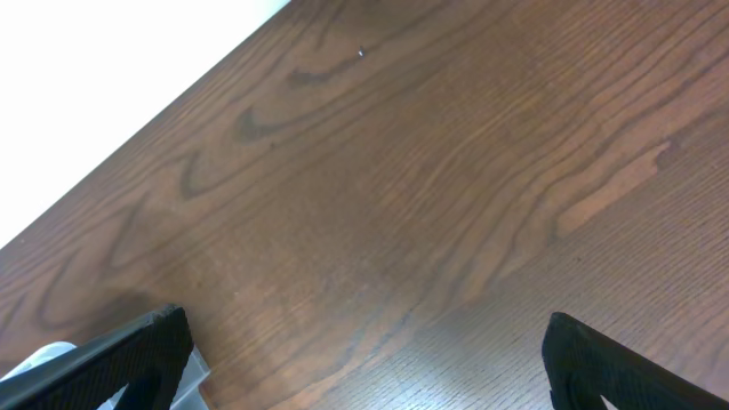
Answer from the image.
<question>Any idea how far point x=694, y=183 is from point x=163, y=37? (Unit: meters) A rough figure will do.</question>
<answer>0.51 m</answer>
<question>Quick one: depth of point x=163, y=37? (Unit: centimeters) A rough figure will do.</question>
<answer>37 cm</answer>
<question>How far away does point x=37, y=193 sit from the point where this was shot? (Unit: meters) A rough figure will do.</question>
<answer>0.44 m</answer>
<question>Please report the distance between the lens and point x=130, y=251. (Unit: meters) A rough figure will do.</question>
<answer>0.42 m</answer>
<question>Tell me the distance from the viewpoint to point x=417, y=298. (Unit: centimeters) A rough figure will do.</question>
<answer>36 cm</answer>
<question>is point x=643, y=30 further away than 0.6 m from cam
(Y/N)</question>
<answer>N</answer>
